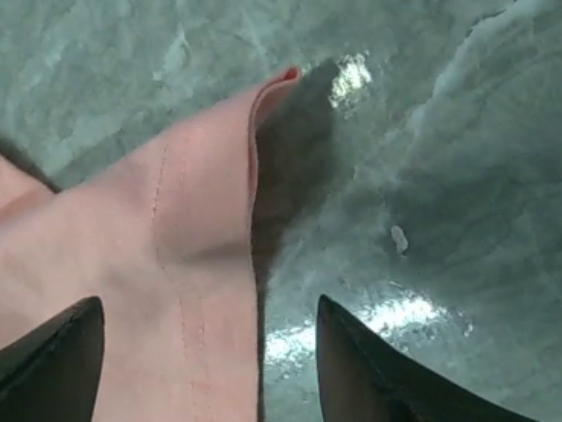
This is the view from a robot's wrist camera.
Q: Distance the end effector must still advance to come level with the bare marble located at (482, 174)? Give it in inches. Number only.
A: 1.0
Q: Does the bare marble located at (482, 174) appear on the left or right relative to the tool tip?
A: right
